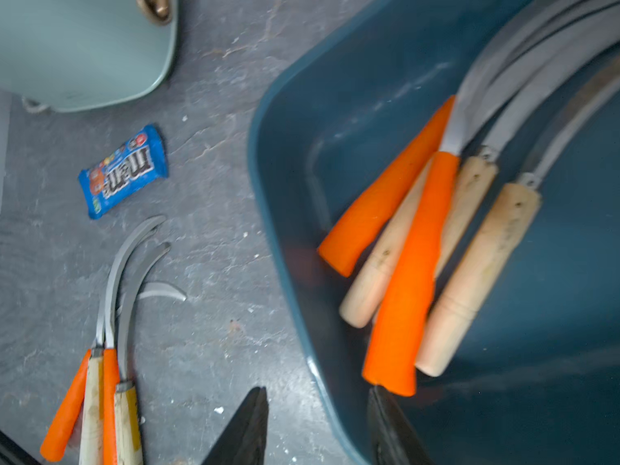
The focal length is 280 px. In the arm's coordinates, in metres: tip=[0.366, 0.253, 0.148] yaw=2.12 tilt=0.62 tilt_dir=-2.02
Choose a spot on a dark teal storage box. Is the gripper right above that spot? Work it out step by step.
Dark teal storage box: pixel (612, 298)
Spot straight below the gripper: (368, 337)
Error right in the image ≈ 0.140 m
Error up in the image ≈ 0.026 m
Image right, in the arm's axes = (cos(yaw), sin(yaw)) = (cos(2.12), sin(2.12)) = (-0.522, 0.853)
Image up, in the arm's axes = (-sin(yaw), cos(yaw)) = (-0.853, -0.522)
Move = error right · image right + error up · image up = 0.140 · (-0.522, 0.853) + 0.026 · (-0.853, -0.522) = (-0.095, 0.106) m
Goal = tip + move = (0.366, 0.253) + (-0.095, 0.106) = (0.271, 0.359) m
Length of the move = √((-0.095)² + 0.106²) = 0.142 m
Lined up (within 0.02 m)? 0.142 ≥ 0.02, so no
